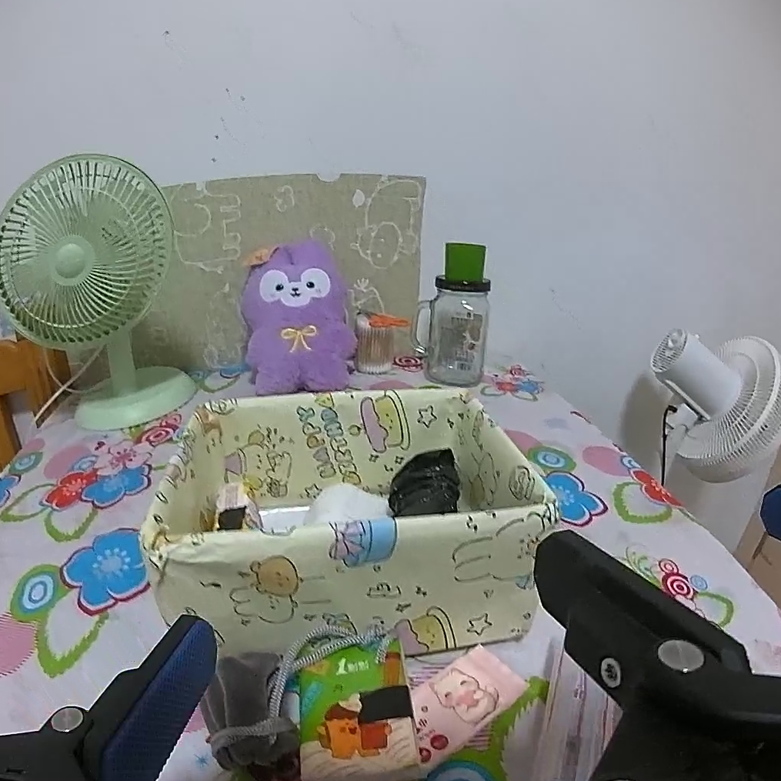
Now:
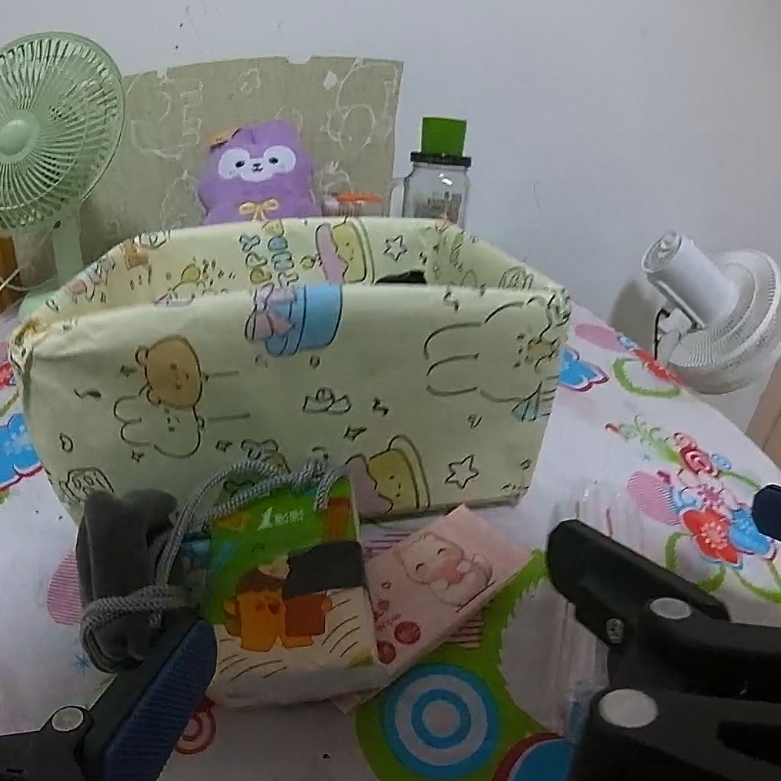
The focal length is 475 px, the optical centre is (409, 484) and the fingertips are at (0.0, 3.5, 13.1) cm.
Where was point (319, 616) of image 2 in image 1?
[383, 736]
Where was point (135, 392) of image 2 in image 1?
[248, 585]
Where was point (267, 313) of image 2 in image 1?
[345, 542]
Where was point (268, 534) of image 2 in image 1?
[344, 678]
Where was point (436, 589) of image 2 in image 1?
[459, 711]
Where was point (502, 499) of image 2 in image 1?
[509, 638]
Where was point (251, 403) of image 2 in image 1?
[331, 593]
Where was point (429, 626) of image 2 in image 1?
[454, 737]
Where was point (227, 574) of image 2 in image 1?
[317, 707]
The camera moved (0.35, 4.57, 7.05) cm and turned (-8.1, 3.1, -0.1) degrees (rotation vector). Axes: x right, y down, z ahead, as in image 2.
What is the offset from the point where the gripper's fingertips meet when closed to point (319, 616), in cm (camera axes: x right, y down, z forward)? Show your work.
In image 1: (383, 736)
Lens distortion: large, but it mostly cancels out here
Corrected for the turn = (383, 736) rotated by (8.1, -3.1, 0.1) degrees = (359, 656)
Parallax in x = 359 - 319 = 40 px
Pixels from centre = 359 - 409 = -50 px
Depth = (focal length * move right - pixels from centre * move ahead) / parallax = (475 * 0.35 - (-50) * 7.05) / 40 = (166.25 - (-352.5)) / 40 = 518.75 / 40 = 13.0 cm
Right of the camera = (x - centre x) * depth / focal length = (319 - 409) * 13.0 / 475 = -2.5 cm
Down from the camera = (y - centre y) * depth / focal length = (616 - 484) * 13.0 / 475 = 3.6 cm
From the fingertips = (right, down, depth) - fingertips = (-2.5, 3.6, 13.0) - (0.0, 3.5, 13.1) = (-2.5, 0.1, -0.1) cm
Would the fingertips close on that exact spot? maybe
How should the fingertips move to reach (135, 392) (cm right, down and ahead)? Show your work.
In image 1: (248, 585)
Lens distortion: too large to triangulate
Depth by eye ≈ 12.9 cm
Right of the camera ≈ -8.6 cm
Down from the camera ≈ -2.9 cm
From the fingertips = (right, down, depth) - fingertips = (-8.6, -2.9, 12.9) - (0.0, 3.5, 13.1) = (-8.6, -6.4, -0.2) cm
Would the fingertips close on that exact spot? no
